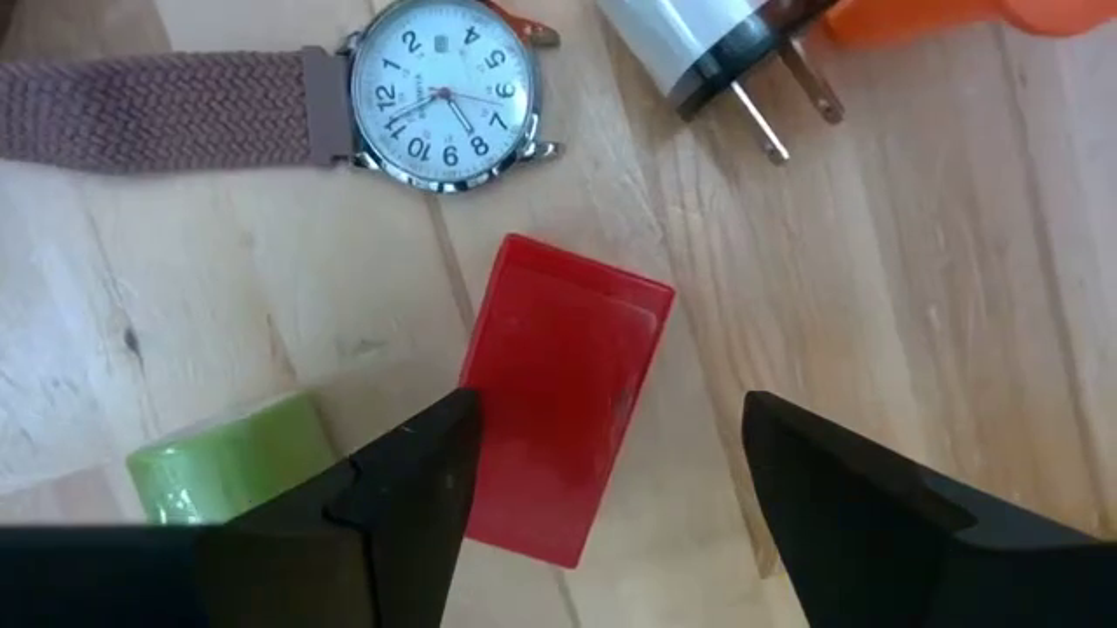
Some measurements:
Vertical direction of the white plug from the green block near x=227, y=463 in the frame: up
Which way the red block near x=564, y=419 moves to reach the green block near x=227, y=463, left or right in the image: left.
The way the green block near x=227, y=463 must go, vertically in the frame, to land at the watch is up.
